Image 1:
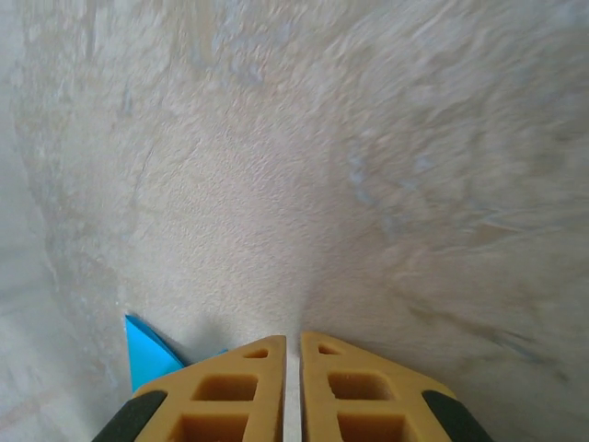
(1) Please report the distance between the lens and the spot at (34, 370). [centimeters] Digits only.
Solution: 27.5
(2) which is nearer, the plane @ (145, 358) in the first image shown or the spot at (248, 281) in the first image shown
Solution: spot at (248, 281) in the first image shown
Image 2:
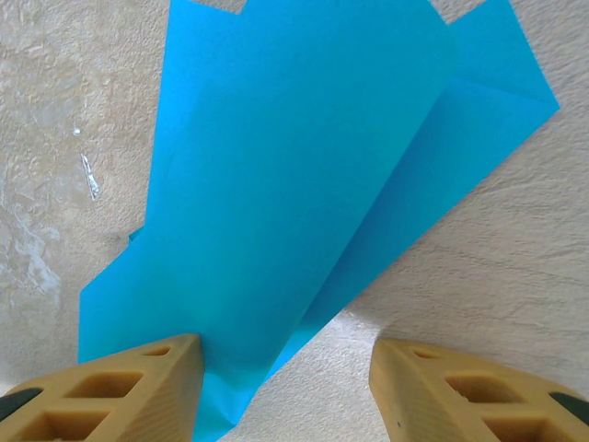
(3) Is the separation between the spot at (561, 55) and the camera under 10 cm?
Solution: yes
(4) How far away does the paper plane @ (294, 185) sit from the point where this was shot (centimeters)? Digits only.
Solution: 6.9
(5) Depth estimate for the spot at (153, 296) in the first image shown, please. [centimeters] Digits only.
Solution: 13.7
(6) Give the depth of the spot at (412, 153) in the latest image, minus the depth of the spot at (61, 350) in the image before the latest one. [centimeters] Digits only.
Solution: -15.6
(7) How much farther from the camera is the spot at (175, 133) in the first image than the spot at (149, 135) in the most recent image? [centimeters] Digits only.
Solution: 2.1
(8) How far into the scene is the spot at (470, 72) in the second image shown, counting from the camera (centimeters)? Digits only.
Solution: 6.2
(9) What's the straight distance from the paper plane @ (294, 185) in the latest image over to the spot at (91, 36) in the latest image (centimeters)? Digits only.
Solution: 5.9
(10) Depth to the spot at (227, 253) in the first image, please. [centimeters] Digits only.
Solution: 10.5
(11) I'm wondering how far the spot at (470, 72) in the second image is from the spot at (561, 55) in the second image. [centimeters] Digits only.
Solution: 1.4
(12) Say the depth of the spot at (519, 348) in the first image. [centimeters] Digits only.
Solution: 6.3
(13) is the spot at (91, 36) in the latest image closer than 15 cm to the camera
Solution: yes
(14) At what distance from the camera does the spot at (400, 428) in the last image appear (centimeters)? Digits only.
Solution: 8.3
